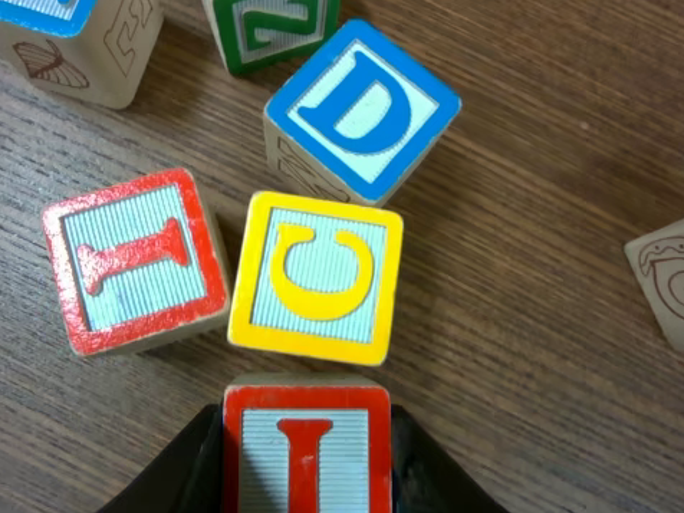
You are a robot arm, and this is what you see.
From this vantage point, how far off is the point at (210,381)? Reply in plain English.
From the viewpoint of this photo, the point at (210,381) is 11.0 centimetres away.
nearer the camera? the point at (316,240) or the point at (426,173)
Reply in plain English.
Between the point at (316,240) and the point at (426,173), the one that comes first in depth is the point at (316,240).
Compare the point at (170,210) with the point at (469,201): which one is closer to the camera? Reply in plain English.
Comparing how far the point at (170,210) and the point at (469,201) are from the camera, the nearer is the point at (170,210).
